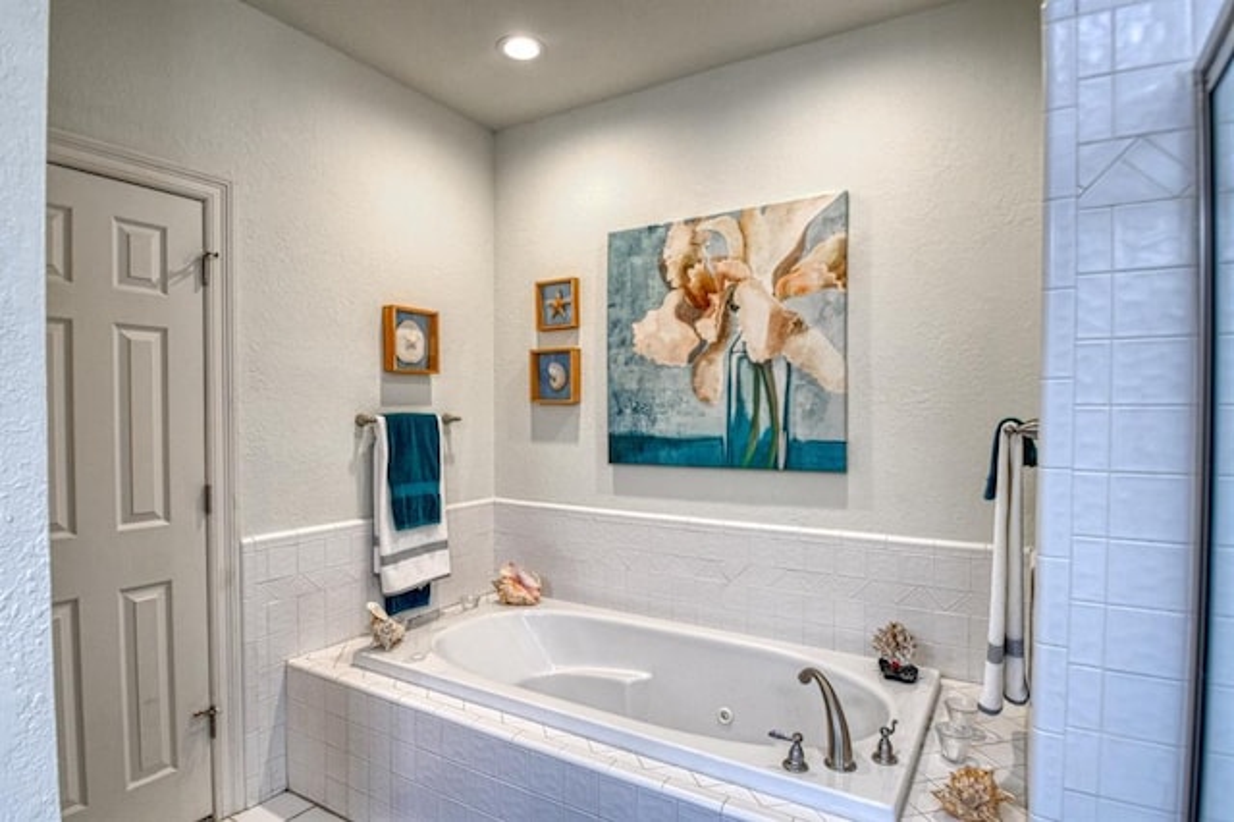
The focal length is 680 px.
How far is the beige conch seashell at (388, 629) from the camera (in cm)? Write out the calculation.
Endpoints: (377, 602), (377, 647)
Actual size ≈ 16.2 cm
Size in the image = 647 - 602 = 45 px
Distance from the camera = focal length * actual size / size in the image = 680 * 16.2 / 45 = 244.8 cm
